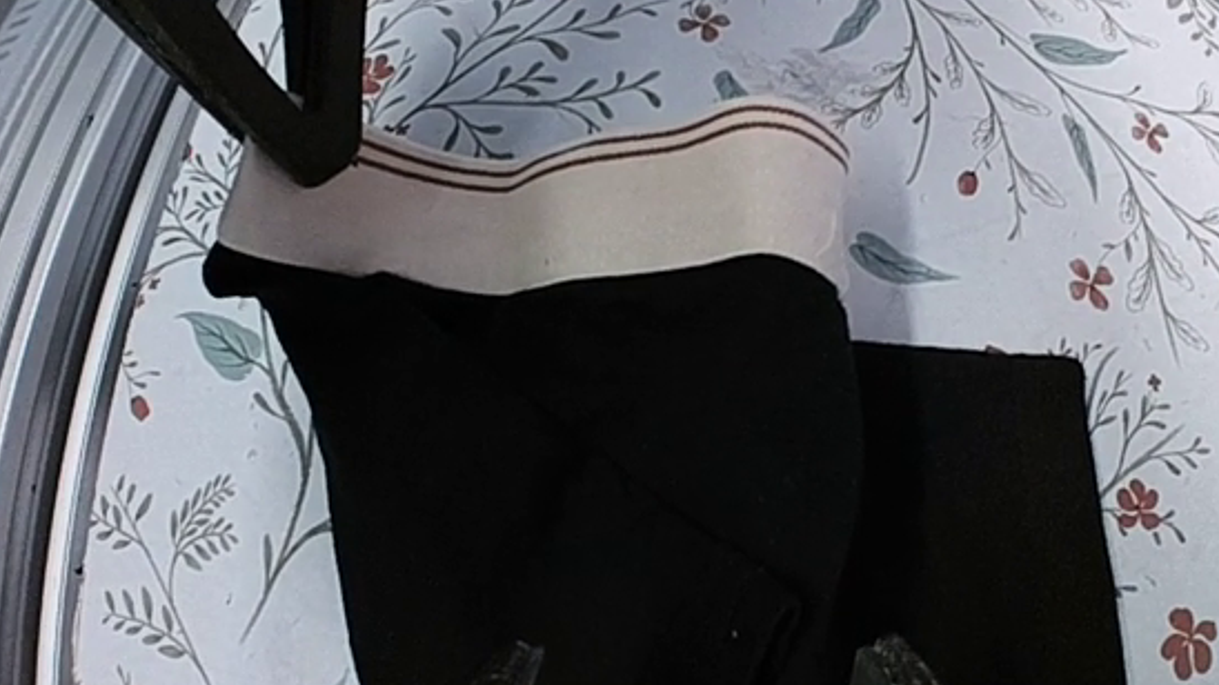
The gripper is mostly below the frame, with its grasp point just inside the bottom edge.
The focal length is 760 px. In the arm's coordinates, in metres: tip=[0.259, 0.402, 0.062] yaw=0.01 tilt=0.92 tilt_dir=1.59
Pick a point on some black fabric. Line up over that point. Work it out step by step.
Black fabric: pixel (626, 474)
Going straight down, the gripper lands at: (703, 666)
Offset right in the picture ≈ -0.015 m
Offset up in the picture ≈ 0.037 m
Picture right, in the arm's axes = (cos(yaw), sin(yaw)) = (cos(0.01), sin(0.01)) = (1.000, 0.010)
Picture up, in the arm's axes = (-sin(yaw), cos(yaw)) = (-0.010, 1.000)
Move = offset right × picture right + offset up × picture up = -0.015 × (1.000, 0.010) + 0.037 × (-0.010, 1.000) = (-0.015, 0.037) m
Target = tip + move = (0.259, 0.402) + (-0.015, 0.037) = (0.244, 0.439) m
Length of the move = √((-0.015)² + 0.037²) = 0.040 m
Lined up already (within 0.02 m)? 0.040 ≥ 0.02, so no
